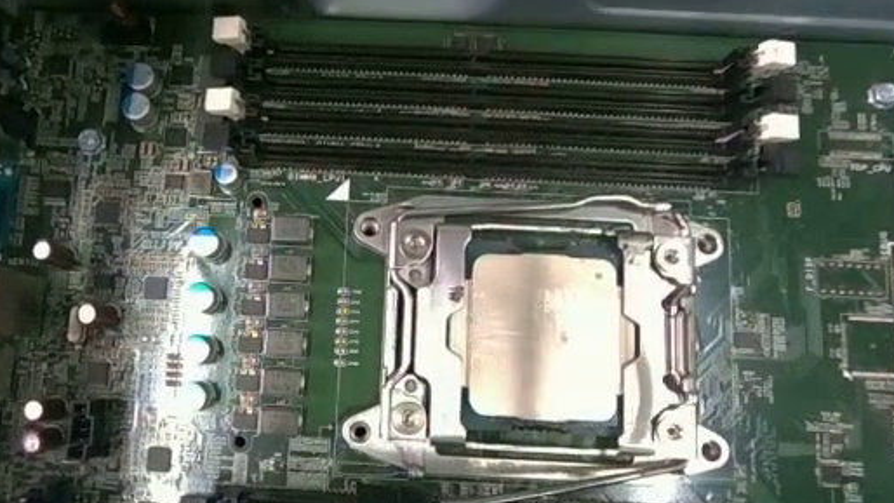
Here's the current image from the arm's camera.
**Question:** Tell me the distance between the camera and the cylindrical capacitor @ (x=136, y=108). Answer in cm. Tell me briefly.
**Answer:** 19.4 cm, roughly.

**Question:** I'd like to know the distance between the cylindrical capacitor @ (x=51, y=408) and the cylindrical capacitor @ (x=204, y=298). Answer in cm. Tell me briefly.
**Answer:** Best guess: 5.0 cm.

